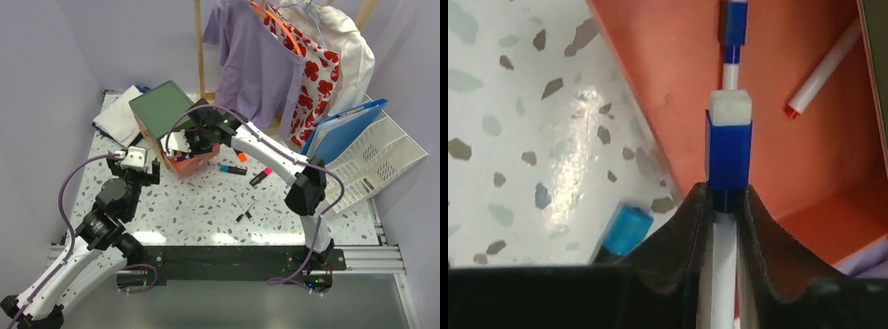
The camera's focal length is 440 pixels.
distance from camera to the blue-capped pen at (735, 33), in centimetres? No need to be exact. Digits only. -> 23
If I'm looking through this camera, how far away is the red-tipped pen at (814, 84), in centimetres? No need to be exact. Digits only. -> 25
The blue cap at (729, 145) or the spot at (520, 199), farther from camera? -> spot at (520, 199)
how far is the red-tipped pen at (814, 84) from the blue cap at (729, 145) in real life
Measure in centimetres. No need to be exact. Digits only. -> 14
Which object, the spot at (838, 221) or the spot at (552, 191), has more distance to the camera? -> spot at (552, 191)
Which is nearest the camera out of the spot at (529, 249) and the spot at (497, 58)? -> spot at (497, 58)
